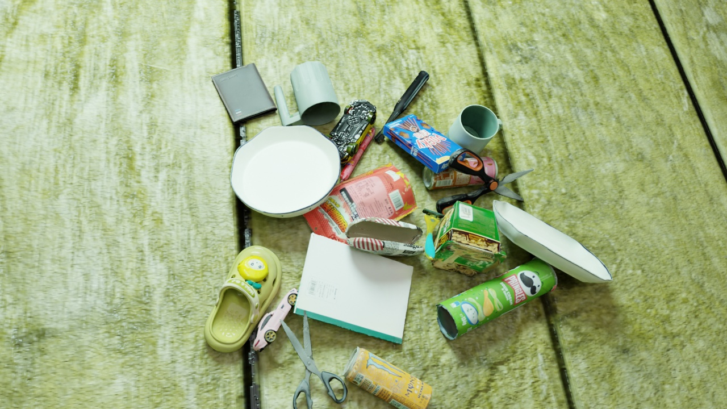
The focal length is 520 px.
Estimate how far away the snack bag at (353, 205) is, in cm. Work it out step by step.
Edges: (309, 226), (410, 184)
Real span ≈ 20.8 cm
Span in pixels = sqrt((410 - 309)^2 + (226 - 184)^2) = 109 px
Distance = focal length * real span / span in pixels = 520 * 20.8 / 109 = 99.2 cm
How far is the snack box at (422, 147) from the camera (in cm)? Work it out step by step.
Edges: (385, 124), (447, 167)
Real span ≈ 15.5 cm
Span in pixels = sqrt((447 - 385)^2 + (167 - 124)^2) = 75 px
Distance = focal length * real span / span in pixels = 520 * 15.5 / 75 = 107.5 cm
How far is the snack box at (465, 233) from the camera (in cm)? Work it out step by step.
Edges: (425, 252), (505, 253)
Real span ≈ 15.1 cm
Span in pixels = sqrt((505 - 425)^2 + (253 - 252)^2) = 80 px
Distance = focal length * real span / span in pixels = 520 * 15.1 / 80 = 98.2 cm
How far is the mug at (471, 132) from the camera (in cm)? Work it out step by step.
Edges: (489, 108), (461, 147)
Real span ≈ 9.9 cm
Span in pixels = sqrt((489 - 461)^2 + (147 - 108)^2) = 48 px
Distance = focal length * real span / span in pixels = 520 * 9.9 / 48 = 107.2 cm
